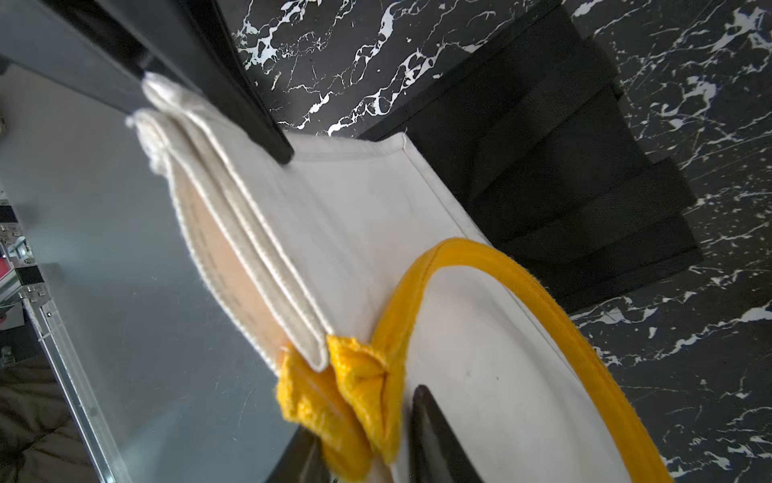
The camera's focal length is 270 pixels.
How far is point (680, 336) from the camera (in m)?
0.26
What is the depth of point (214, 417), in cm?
41.0
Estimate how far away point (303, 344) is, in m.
0.07
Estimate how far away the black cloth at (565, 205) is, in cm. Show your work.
Real span ≈ 26.3 cm
Opposite edges: (460, 64), (628, 291)
Span in pixels = √((628 - 460)² + (291 - 64)²) = 282 px
Distance from the camera = focal length · real span / span in pixels = 270 · 26.3 / 282 = 25.2 cm
